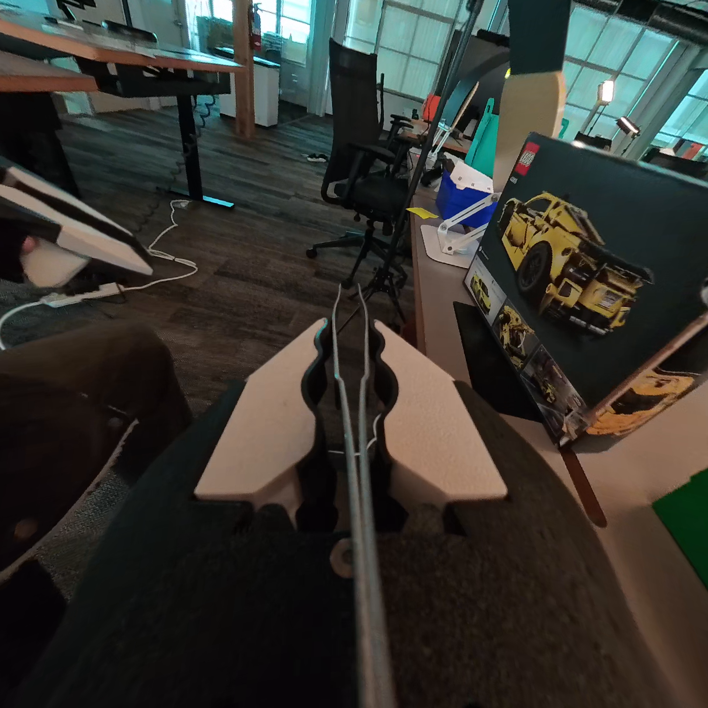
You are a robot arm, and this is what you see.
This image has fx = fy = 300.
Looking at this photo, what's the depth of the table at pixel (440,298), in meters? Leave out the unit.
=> 0.560
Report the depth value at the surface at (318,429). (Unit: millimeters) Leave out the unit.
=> 78
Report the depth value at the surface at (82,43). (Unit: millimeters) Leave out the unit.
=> 928
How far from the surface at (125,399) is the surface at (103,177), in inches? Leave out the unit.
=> 108.5
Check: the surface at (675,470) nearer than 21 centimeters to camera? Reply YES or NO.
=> NO
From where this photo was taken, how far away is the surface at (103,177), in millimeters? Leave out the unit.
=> 2192
